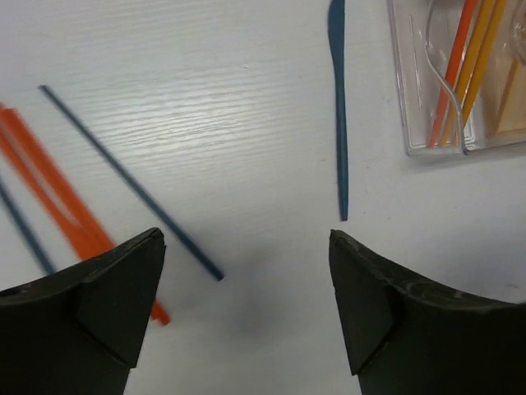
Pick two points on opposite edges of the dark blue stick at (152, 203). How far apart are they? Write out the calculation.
Real size ≈ 19.0 cm
Endpoints: (41, 85), (222, 278)
Size in pixels = √((222 - 41)² + (278 - 85)²) = 265 px
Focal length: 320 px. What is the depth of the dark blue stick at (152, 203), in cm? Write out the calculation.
Depth = focal length × real size / size in pixels = 320 × 19.0 / 265 = 22.9 cm
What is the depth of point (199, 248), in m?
0.248
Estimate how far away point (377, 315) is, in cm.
8.6
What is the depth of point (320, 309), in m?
0.270
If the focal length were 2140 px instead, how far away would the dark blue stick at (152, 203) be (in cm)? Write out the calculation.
Depth = focal length × real size / size in pixels = 2140 × 19.0 / 265 = 153.4 cm
